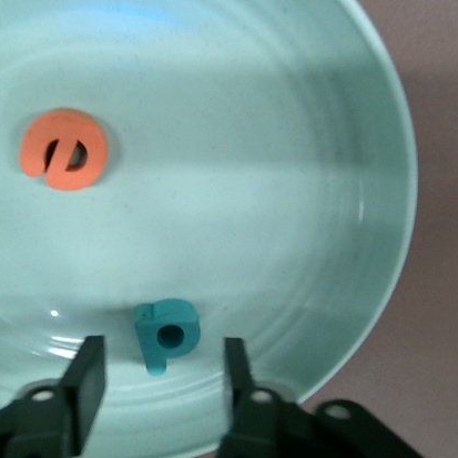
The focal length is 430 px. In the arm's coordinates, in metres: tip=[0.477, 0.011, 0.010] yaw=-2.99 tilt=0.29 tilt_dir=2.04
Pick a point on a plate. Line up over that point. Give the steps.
Plate: at (252, 199)
Where the gripper would land: (165, 352)
Gap right in the picture ≈ 0.034 m
Gap up in the picture ≈ 0.062 m
Picture right, in the arm's axes = (cos(yaw), sin(yaw)) = (cos(-2.99), sin(-2.99)) = (-0.989, -0.151)
Picture up, in the arm's axes = (-sin(yaw), cos(yaw)) = (0.151, -0.989)
Move = gap right × picture right + gap up × picture up = 0.034 × (-0.989, -0.151) + 0.062 × (0.151, -0.989) = (-0.024, -0.066) m
Goal = tip + move = (0.477, 0.011) + (-0.024, -0.066) = (0.453, -0.055) m
Distance to move = √((-0.024)² + (-0.066)²) = 0.070 m
Lined up to begin with (within 0.02 m)? 0.070 ≥ 0.02, so no
